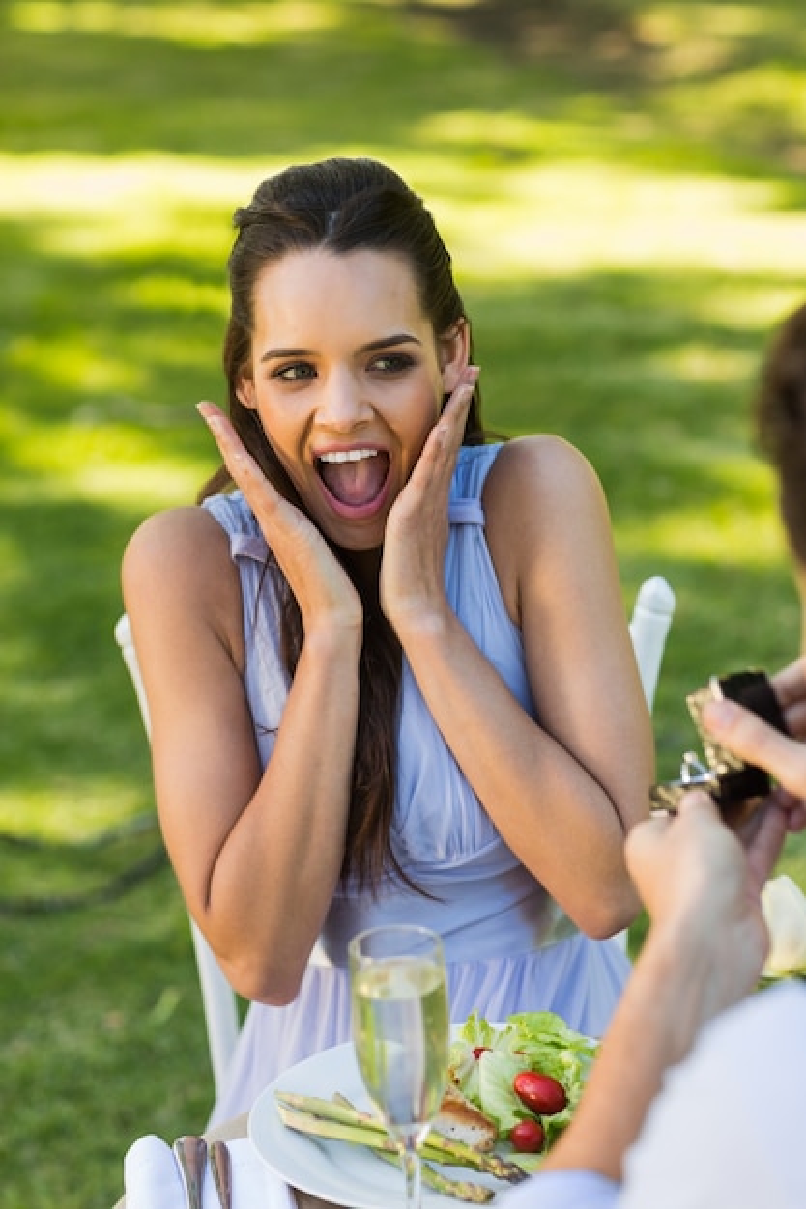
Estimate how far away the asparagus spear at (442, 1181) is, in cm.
217.0
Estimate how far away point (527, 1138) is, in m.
2.24
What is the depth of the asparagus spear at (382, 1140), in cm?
226.6
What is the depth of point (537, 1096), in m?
2.25
